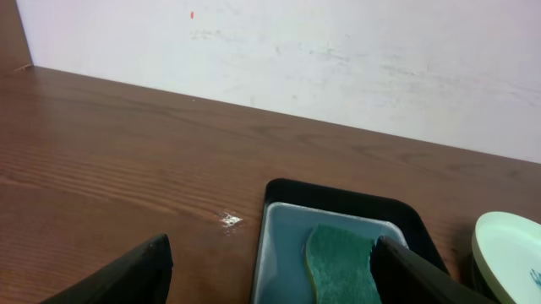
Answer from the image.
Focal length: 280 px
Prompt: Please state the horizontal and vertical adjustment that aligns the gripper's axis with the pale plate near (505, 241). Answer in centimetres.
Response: Move 29.2 cm to the right and 17.7 cm down.

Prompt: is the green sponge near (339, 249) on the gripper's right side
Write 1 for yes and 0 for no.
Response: 1

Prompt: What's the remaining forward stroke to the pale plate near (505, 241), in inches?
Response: About 7.3 in along the axis.

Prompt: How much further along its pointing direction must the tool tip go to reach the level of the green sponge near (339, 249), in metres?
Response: 0.135 m.

